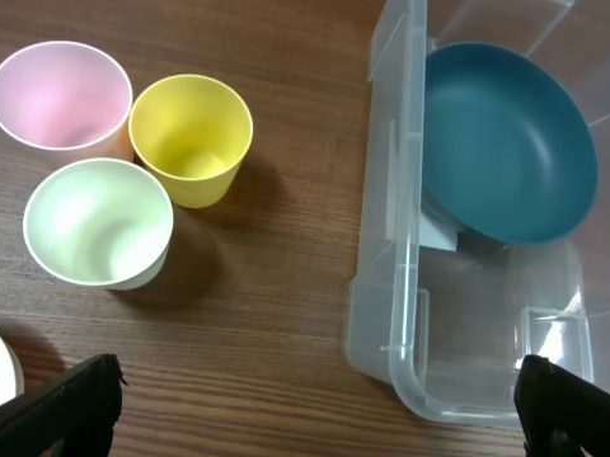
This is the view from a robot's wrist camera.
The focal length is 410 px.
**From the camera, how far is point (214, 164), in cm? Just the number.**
34.9

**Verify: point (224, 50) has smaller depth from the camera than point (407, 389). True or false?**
False.

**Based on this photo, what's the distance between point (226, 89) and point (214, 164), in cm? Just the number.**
8.1

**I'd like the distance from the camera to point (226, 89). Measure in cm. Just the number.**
28.3

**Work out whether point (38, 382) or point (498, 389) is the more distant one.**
point (498, 389)

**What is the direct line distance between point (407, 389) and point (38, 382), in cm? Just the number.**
24.0

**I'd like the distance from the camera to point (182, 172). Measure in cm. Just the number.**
34.2

